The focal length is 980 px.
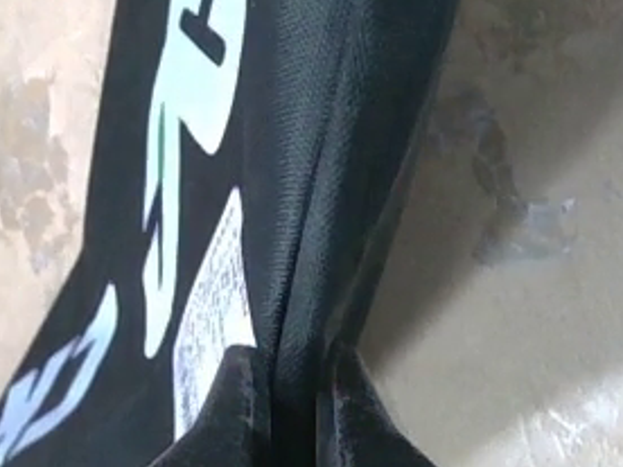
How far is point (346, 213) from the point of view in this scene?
0.396ft

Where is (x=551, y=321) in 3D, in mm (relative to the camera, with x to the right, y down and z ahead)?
(70, 26, 285)

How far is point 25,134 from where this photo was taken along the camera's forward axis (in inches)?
17.20

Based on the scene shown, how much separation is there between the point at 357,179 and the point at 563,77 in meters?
0.164

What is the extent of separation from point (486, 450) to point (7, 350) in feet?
0.888

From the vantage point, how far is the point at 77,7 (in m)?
0.395

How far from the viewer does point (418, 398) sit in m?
0.322

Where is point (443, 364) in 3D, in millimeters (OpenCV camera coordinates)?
(42, 42, 313)

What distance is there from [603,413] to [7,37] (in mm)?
297

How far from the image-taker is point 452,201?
298mm

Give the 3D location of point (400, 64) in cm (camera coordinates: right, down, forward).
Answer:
(1.1, -2.0, 12.0)

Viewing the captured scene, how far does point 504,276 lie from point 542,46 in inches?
2.68

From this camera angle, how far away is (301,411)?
113 millimetres

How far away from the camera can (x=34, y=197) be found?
1.451ft

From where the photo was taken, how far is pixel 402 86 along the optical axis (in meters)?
0.121

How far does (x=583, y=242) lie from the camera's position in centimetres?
27.3

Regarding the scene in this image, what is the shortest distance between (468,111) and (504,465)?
0.111 metres
